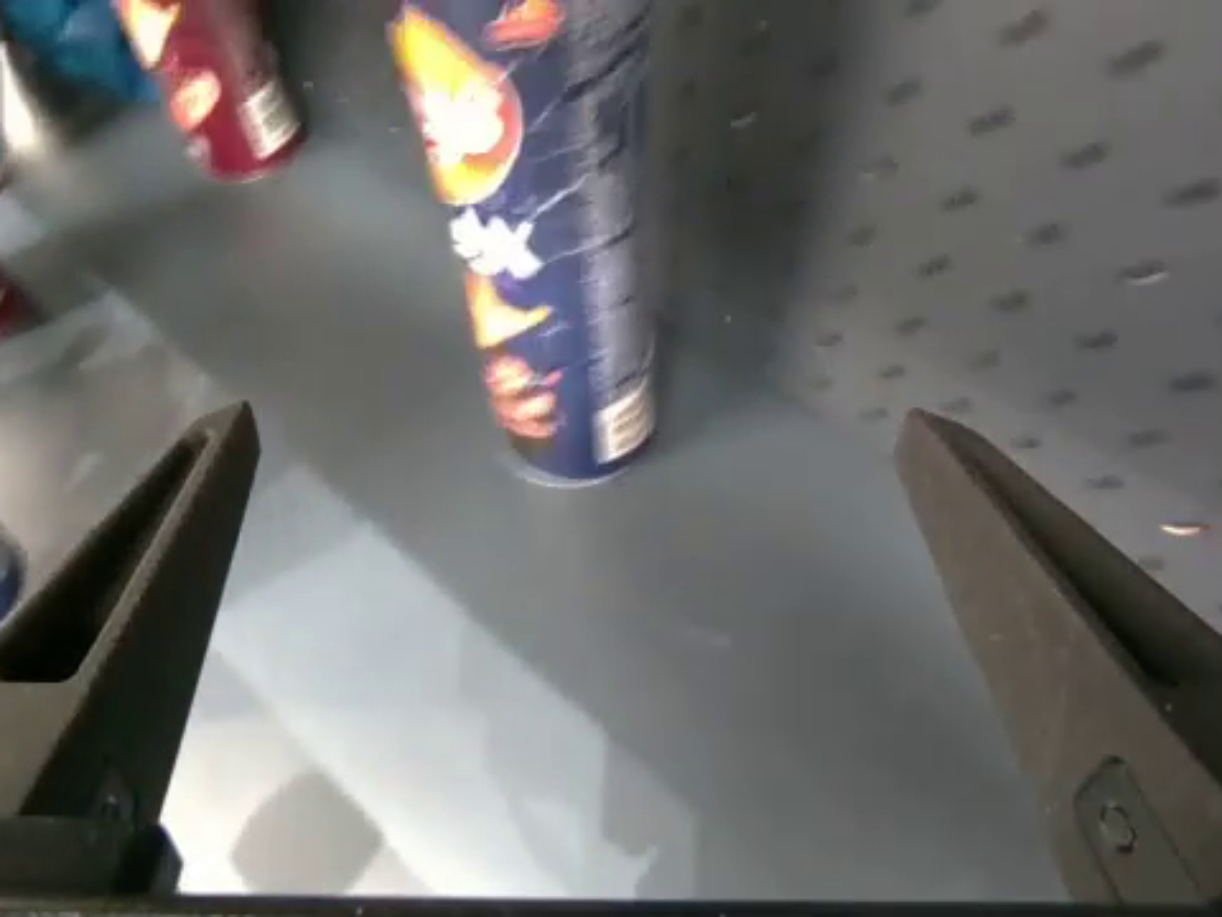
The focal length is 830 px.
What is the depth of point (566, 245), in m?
0.232
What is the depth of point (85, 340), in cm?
41.5
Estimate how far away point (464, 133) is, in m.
0.210
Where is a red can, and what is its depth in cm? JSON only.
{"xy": [207, 54], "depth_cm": 41.2}
